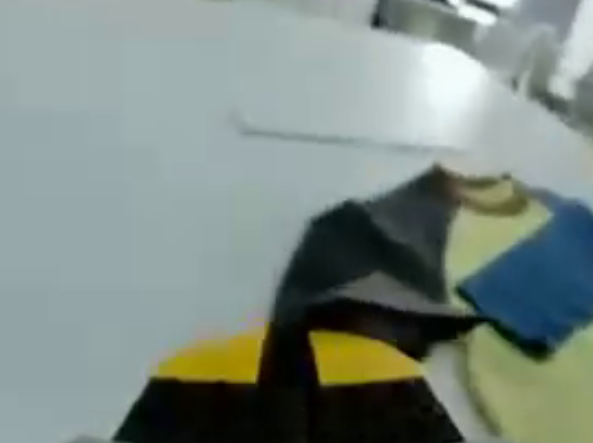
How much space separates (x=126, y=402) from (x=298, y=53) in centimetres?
62.0

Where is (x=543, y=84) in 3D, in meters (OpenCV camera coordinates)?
(2.098, -1.065, 3.437)

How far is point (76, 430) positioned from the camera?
0.170m

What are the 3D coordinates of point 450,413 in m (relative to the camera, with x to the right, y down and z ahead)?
(0.083, 0.107, 0.231)

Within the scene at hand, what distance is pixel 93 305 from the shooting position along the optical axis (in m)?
0.227

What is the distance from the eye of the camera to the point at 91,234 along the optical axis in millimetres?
267

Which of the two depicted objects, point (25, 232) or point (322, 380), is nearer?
point (322, 380)

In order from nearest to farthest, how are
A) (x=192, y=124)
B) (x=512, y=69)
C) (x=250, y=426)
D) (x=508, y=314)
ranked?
(x=250, y=426) → (x=508, y=314) → (x=192, y=124) → (x=512, y=69)

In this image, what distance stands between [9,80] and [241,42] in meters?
0.379

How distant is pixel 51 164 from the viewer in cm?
30.6

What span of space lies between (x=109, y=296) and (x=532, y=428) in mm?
246

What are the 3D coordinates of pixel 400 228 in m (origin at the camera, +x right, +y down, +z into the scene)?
(0.081, 0.006, 0.363)

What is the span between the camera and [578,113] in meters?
3.230

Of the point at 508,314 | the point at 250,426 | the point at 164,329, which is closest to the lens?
the point at 250,426

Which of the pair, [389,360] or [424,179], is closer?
[389,360]

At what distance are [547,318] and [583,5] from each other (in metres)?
4.299

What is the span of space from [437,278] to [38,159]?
301 mm

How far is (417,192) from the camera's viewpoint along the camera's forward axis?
16.45 inches

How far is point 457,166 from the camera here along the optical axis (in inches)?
20.11

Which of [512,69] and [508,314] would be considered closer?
[508,314]

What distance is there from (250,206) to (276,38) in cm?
50.0

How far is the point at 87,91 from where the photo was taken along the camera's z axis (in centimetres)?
41.2

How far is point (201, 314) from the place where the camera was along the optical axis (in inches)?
9.75
